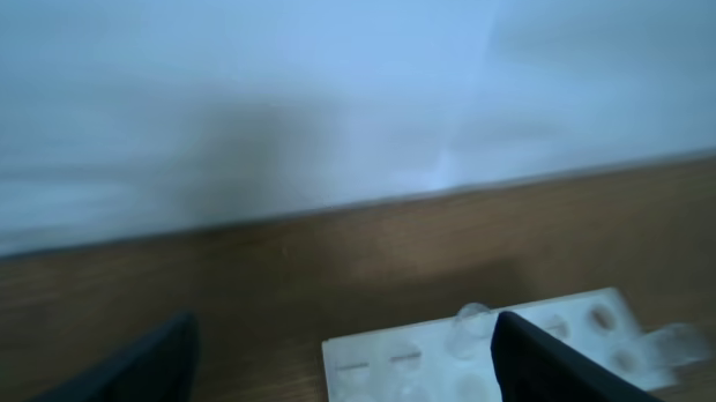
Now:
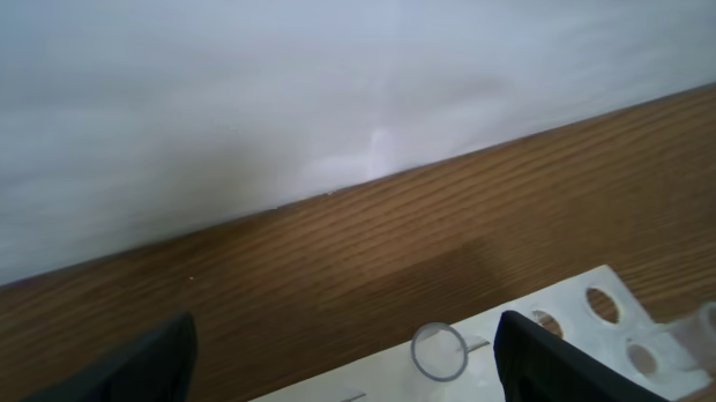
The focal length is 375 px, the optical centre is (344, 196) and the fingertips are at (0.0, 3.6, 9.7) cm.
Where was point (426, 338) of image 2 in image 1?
[468, 315]
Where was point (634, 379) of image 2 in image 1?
[617, 371]
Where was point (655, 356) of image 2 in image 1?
[638, 357]
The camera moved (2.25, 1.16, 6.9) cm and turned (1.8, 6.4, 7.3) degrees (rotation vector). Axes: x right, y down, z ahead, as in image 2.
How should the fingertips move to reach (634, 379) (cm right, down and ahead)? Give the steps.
Match in image 1: (617, 371)
Lens distortion: small
With the camera's turn undone = (617, 371) rotated by (-1.8, -6.4, -7.3) degrees = (579, 340)
Shift in x = 579 − 634 = -55 px
Pixels from centre = 579 − 344 = 235 px
Depth = (focal length × move right − pixels from centre × move ahead) ÷ shift = (375 × 2.25 − 235 × 6.9) ÷ (-55) = (843.75 − 1621.5) ÷ (-55) = -777.75 ÷ (-55) = 14.1 cm
Right of the camera ≈ 11.0 cm
Down from the camera ≈ 7.0 cm
From the fingertips = (right, down, depth) − fingertips = (11.0, 7.0, 14.1) − (0.0, 3.6, 9.7) = (11.0, 3.4, 4.4) cm
Between the fingers? no
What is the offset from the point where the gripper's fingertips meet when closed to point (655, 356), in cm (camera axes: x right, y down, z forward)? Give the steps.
Match in image 1: (638, 357)
Lens distortion: small
With the camera's turn undone = (638, 357) rotated by (-1.8, -6.4, -7.3) degrees = (596, 324)
Shift in x = 596 − 655 = -59 px
Pixels from centre = 596 − 344 = 252 px
Depth = (focal length × move right − pixels from centre × move ahead) ÷ shift = (375 × 2.25 − 252 × 6.9) ÷ (-59) = (843.75 − 1738.8) ÷ (-59) = -895.05 ÷ (-59) = 15.2 cm
Right of the camera ≈ 12.8 cm
Down from the camera ≈ 6.6 cm
From the fingertips = (right, down, depth) − fingertips = (12.8, 6.6, 15.2) − (0.0, 3.6, 9.7) = (12.8, 3.0, 5.5) cm
Between the fingers? no
